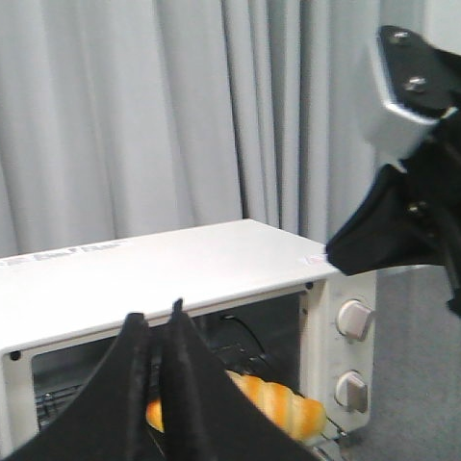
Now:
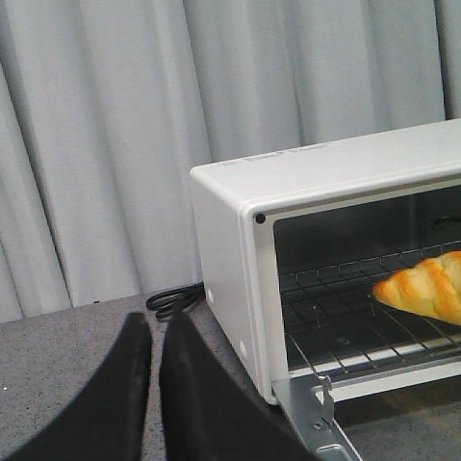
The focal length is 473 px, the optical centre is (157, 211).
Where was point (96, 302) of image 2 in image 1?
out of view
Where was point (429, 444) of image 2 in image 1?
out of view
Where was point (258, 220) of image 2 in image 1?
[12, 357]
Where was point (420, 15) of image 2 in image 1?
[221, 114]
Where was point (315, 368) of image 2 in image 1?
out of view
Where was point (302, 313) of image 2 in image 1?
hidden
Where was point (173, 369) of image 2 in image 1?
on the gripper
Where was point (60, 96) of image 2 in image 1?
out of view
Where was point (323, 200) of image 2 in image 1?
[85, 333]
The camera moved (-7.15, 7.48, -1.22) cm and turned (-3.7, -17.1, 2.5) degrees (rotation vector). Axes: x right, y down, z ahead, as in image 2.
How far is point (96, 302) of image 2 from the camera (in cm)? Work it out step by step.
In image 1: out of view, so can't triangulate
Estimated depth ~ 71.3 cm
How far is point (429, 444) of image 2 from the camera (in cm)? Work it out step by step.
In image 1: out of view, so can't triangulate
Estimated depth ~ 36.9 cm
